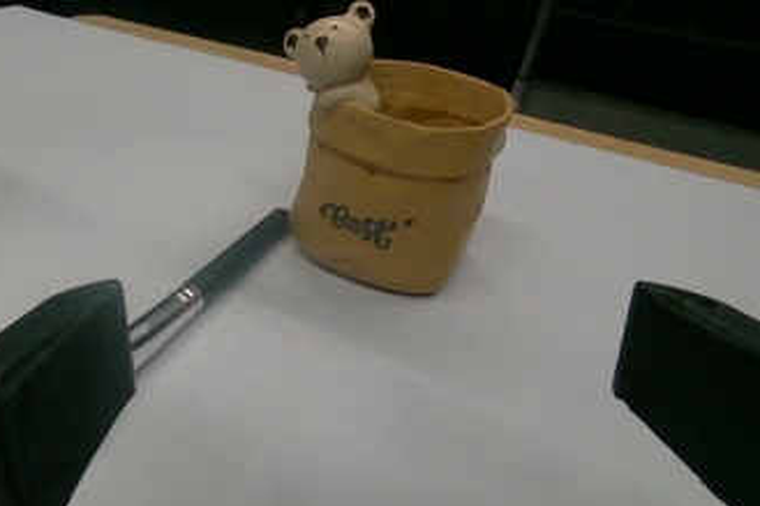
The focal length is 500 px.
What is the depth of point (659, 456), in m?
0.164
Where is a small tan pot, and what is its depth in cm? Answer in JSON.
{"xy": [386, 206], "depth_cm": 18.9}
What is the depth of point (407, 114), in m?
0.229
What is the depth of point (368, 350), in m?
0.193
